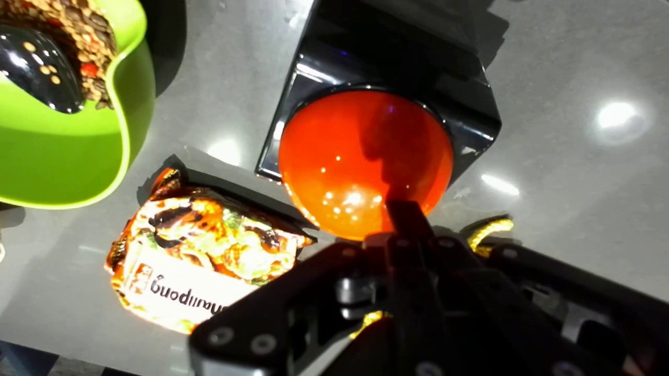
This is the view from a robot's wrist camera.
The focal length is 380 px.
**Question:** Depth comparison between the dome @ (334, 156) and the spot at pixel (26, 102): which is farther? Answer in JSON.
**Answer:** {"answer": "spot at pixel (26, 102)"}

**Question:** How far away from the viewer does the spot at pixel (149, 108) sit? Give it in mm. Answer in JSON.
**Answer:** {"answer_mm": 222}

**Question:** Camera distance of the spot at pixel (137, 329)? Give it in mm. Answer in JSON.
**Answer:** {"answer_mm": 618}

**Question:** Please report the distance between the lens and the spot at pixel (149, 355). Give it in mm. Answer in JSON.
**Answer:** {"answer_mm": 689}

